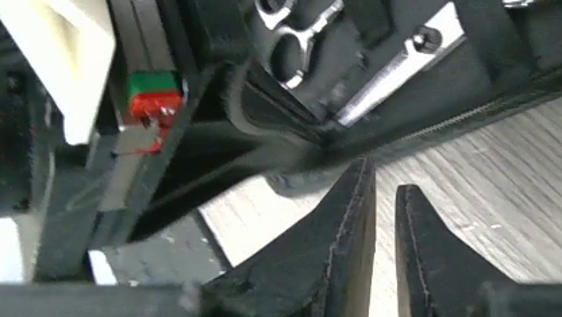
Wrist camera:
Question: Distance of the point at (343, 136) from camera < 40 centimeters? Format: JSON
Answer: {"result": true}

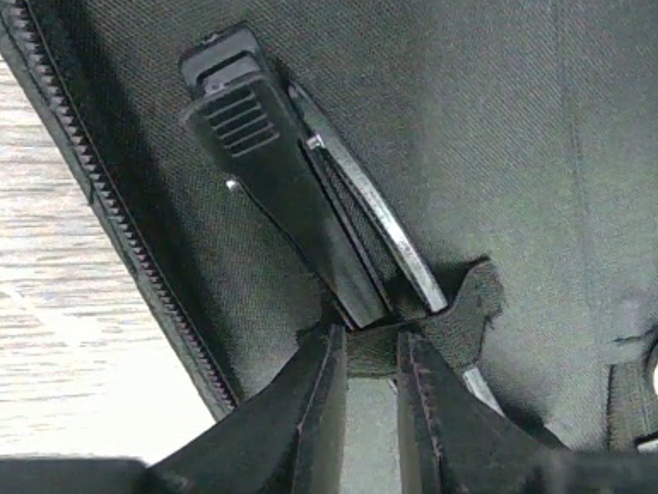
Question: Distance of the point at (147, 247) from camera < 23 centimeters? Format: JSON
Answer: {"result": true}

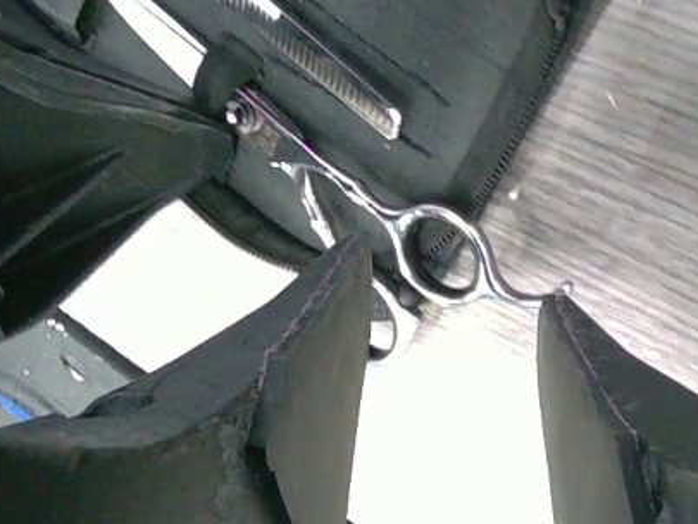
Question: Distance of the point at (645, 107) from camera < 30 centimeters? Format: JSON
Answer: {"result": true}

